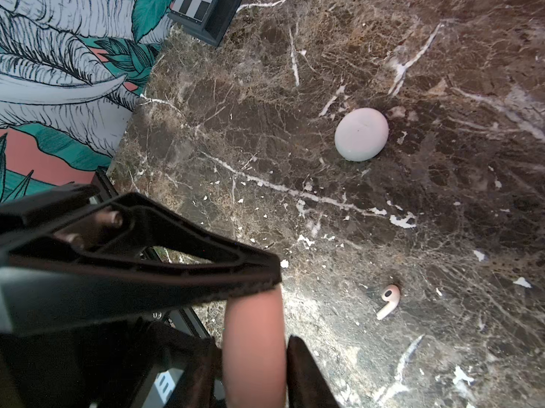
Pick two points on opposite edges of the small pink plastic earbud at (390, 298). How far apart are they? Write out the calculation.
True span ~ 2.9 cm
Endpoints: (385, 316), (394, 285)
Apparent span = sqrt((394 - 385)**2 + (316 - 285)**2) = 32 px
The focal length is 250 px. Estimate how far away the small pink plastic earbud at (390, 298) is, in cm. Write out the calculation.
Depth = focal length * true span / apparent span = 250 * 2.9 / 32 = 22.7 cm
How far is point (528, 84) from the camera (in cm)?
19.4
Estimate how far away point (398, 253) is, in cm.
22.7
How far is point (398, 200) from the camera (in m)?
0.234
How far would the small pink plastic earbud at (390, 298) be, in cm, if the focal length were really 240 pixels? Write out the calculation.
Depth = focal length * true span / apparent span = 240 * 2.9 / 32 = 21.8 cm
